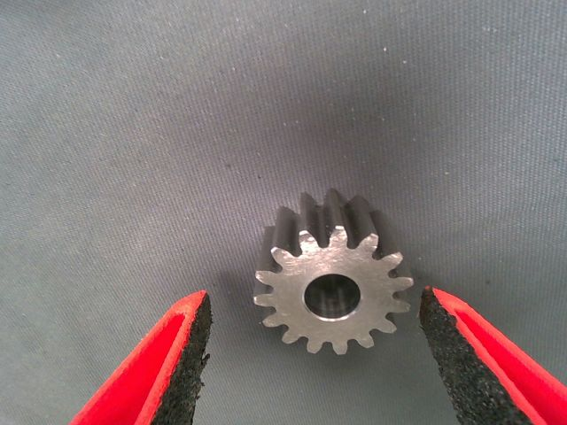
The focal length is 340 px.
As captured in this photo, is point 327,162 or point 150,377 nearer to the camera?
point 150,377

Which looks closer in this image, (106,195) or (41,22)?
(41,22)

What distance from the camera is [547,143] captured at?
0.095 metres

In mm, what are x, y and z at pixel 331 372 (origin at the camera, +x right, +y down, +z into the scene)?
(19, 61, 136)

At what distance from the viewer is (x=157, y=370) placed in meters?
0.072

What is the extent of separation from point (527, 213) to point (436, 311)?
4.5 cm

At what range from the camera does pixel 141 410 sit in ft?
0.214

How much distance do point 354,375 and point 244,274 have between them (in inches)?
2.51

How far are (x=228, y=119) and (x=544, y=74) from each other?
0.276 feet

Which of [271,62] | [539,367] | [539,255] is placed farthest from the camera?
[539,255]

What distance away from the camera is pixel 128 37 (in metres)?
0.087

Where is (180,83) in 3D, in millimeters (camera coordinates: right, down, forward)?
(-28, -36, 91)

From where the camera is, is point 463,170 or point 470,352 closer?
point 470,352

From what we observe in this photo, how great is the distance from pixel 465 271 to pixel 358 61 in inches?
2.99

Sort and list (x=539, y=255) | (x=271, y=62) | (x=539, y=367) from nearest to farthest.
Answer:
(x=539, y=367)
(x=271, y=62)
(x=539, y=255)

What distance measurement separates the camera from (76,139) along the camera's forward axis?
0.099 metres

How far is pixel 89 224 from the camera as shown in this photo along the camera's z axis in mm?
111

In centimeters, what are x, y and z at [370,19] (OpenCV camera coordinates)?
(2.1, -4.9, 8.3)

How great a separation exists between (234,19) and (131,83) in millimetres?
33

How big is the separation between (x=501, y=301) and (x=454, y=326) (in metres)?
0.051

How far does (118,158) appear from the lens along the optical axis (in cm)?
10.1

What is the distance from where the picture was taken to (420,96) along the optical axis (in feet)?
0.297

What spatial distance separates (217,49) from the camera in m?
0.087
